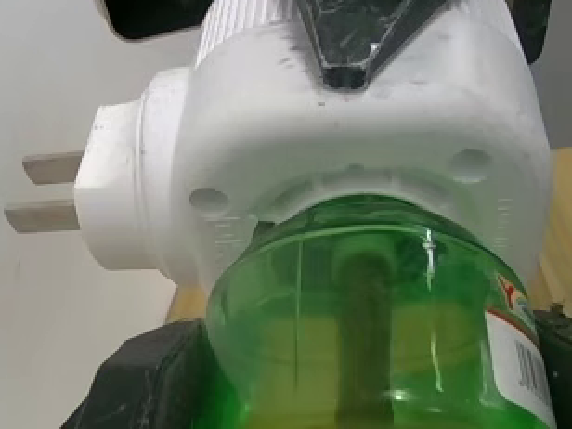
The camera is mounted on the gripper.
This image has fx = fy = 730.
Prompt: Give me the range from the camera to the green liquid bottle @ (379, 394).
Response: 0.073 metres

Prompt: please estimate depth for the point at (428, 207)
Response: 0.092 metres

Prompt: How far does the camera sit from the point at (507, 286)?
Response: 0.085 metres

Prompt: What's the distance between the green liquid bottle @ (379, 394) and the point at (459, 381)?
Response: 0.008 metres

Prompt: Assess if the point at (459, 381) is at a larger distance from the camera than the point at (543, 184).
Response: no

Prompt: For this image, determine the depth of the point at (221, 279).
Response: 0.092 metres

